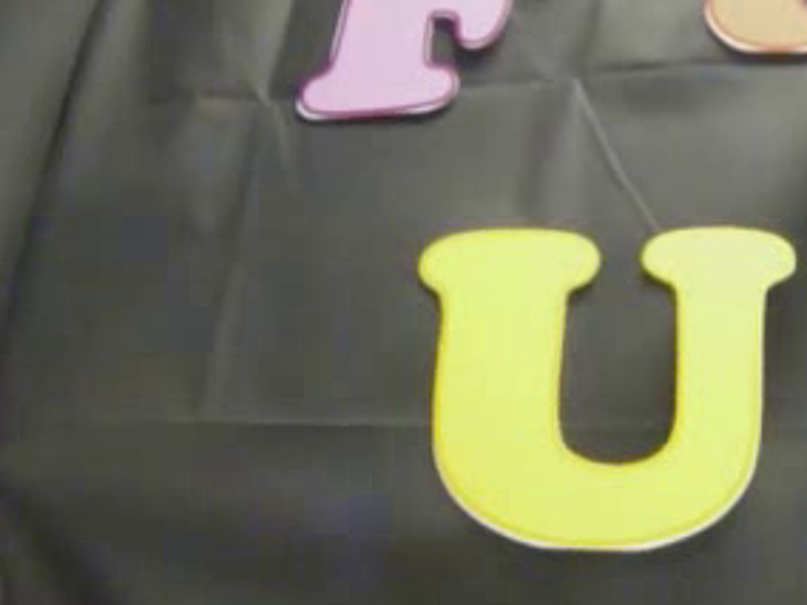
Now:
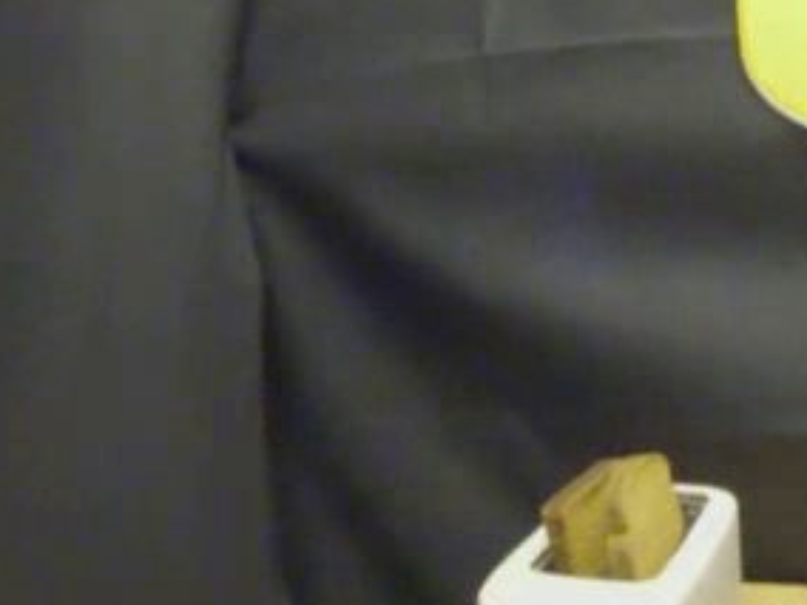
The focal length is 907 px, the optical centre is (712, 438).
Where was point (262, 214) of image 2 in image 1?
[7, 538]
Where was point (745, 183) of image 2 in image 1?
[438, 571]
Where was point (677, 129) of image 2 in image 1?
[374, 515]
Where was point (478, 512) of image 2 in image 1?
out of view
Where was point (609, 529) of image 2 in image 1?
out of view
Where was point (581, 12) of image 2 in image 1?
[293, 383]
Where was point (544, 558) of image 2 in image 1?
out of view
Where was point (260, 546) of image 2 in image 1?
out of view
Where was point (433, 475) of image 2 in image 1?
out of view
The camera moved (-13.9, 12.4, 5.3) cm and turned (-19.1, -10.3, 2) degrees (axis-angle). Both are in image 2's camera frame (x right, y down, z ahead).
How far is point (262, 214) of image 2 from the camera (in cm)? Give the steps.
Match in image 1: (7, 538)
Lens distortion: too large to triangulate
Estimated depth: about 81.2 cm
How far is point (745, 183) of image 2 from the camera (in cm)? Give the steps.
Match in image 1: (438, 571)
Lens distortion: too large to triangulate
Estimated depth: about 76.3 cm
